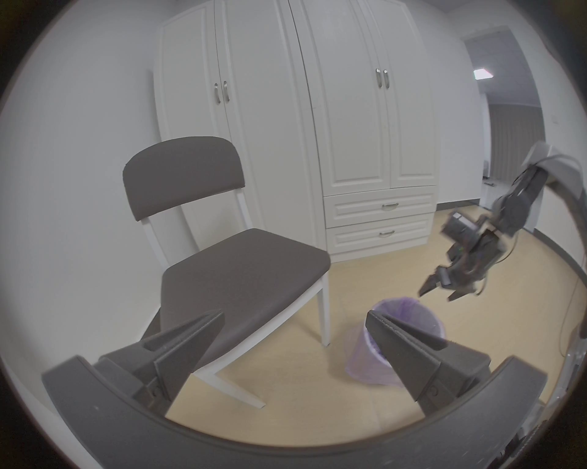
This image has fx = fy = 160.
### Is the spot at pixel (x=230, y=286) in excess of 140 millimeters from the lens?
Yes

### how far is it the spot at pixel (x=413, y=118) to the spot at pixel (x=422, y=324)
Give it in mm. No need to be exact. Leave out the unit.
988

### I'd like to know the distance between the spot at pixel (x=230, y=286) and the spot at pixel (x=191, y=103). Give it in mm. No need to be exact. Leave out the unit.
878

